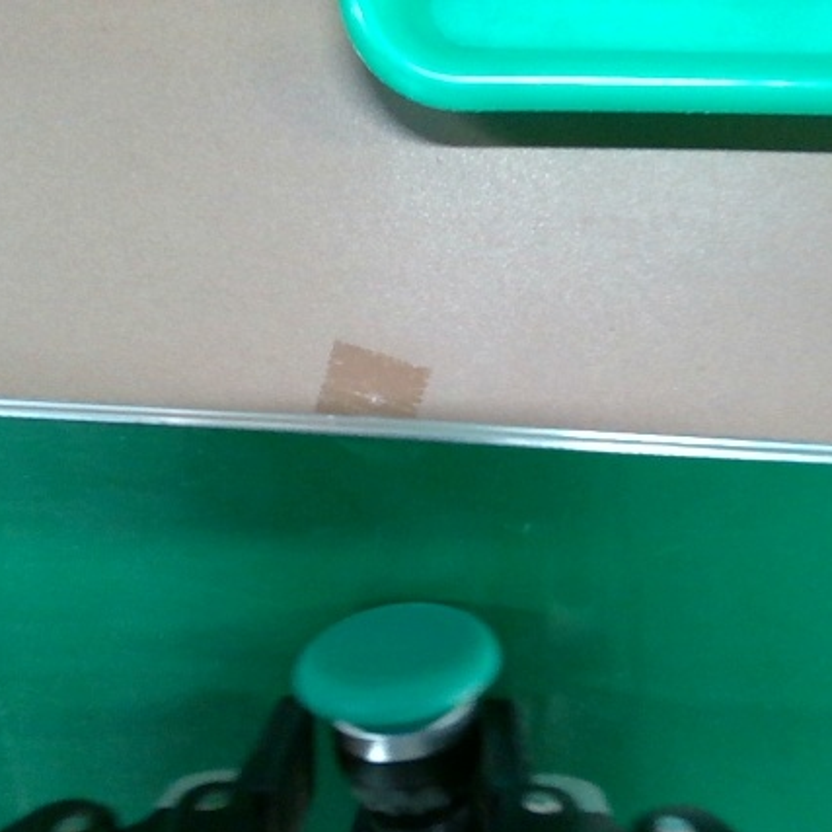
Prompt: Before I do anything, I need to know how wide the green button at pixel column 394, row 667 is.
Response: 3.9 cm

Prompt: Quick one: depth of the green button at pixel column 394, row 667?
Response: 14.3 cm

Prompt: Let me check the distance from the green button at pixel column 394, row 667 to the green tray at pixel column 723, row 57.
Response: 17.4 cm

